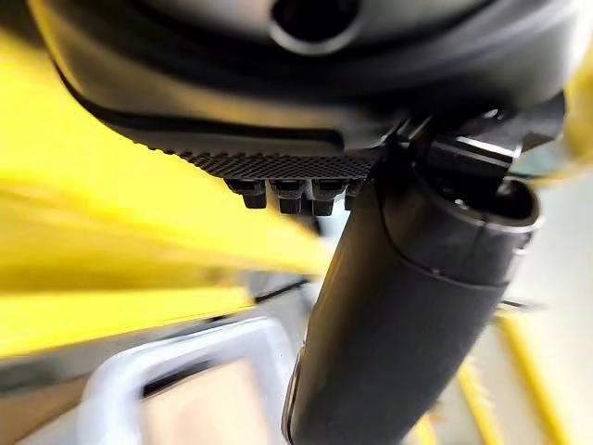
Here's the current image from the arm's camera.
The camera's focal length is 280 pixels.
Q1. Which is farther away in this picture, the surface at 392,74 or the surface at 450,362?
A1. The surface at 450,362.

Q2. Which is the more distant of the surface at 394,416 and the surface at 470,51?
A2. The surface at 394,416.

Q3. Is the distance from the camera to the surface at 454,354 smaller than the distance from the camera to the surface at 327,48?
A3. No.

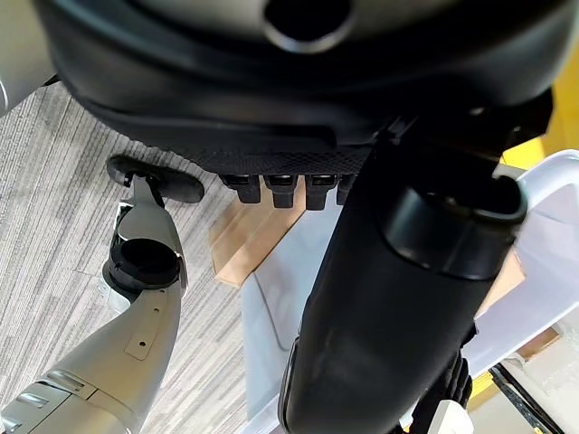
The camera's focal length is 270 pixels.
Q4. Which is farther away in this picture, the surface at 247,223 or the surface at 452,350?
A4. The surface at 247,223.

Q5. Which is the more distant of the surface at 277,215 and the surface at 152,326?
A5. The surface at 277,215.

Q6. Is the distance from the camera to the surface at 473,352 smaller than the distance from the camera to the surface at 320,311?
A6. No.

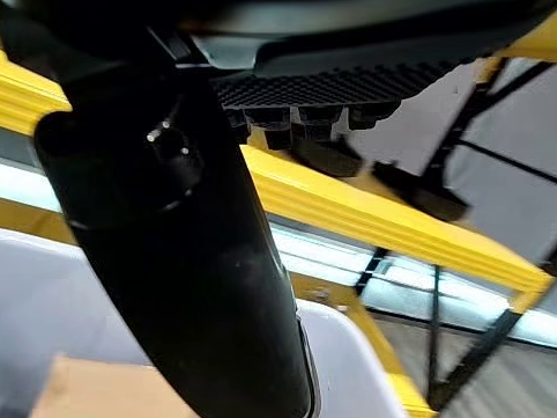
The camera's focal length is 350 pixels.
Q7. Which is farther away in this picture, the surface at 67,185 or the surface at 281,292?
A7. The surface at 281,292.

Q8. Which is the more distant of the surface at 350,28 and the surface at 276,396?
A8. The surface at 276,396.

